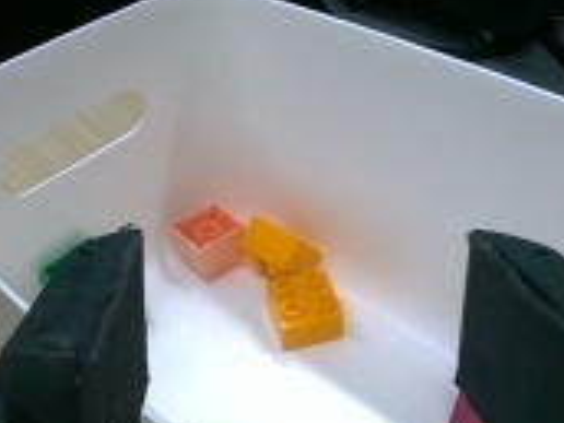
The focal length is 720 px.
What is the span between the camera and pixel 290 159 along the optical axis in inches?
14.38

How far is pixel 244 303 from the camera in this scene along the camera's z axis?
37.8 centimetres

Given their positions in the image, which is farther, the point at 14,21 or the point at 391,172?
the point at 14,21

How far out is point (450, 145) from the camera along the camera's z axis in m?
0.300

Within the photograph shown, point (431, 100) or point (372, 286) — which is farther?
point (372, 286)

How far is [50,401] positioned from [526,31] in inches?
75.27

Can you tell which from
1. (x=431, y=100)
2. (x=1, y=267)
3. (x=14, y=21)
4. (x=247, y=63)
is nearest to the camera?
(x=431, y=100)

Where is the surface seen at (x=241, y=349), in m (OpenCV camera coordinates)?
(-0.021, 0.069, 0.356)

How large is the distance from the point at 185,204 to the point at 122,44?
102mm

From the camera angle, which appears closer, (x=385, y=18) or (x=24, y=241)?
(x=24, y=241)

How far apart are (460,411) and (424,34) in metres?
1.687

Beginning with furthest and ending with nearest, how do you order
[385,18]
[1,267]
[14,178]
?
1. [385,18]
2. [14,178]
3. [1,267]

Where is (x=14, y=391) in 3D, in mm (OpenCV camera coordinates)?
(-27, 18, 70)

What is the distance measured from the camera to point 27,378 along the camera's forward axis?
2.73 inches

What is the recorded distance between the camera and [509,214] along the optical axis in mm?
295

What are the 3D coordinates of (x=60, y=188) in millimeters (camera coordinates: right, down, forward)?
(-105, -11, 333)

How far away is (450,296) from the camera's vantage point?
13.40 inches

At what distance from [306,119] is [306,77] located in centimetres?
2.2

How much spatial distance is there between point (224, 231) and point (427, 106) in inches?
5.65

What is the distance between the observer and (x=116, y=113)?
20.79 inches

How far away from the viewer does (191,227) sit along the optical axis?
0.393 metres

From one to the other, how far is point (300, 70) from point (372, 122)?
43 mm

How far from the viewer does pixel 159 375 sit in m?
0.343
